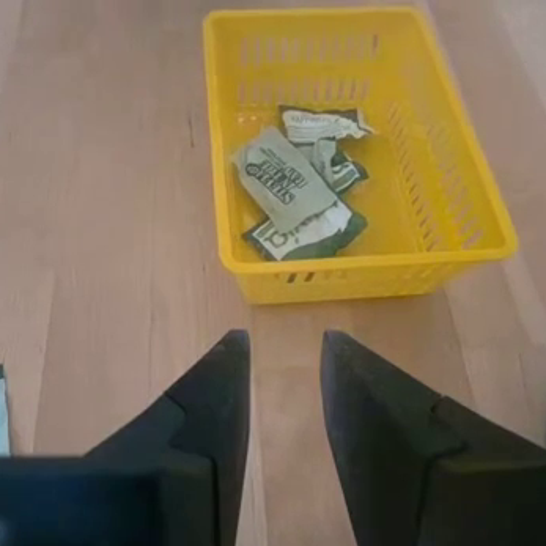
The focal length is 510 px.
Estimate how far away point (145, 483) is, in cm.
3.4
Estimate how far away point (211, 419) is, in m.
0.07
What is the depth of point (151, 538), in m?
0.04
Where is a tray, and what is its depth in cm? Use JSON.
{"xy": [362, 142], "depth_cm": 28.4}
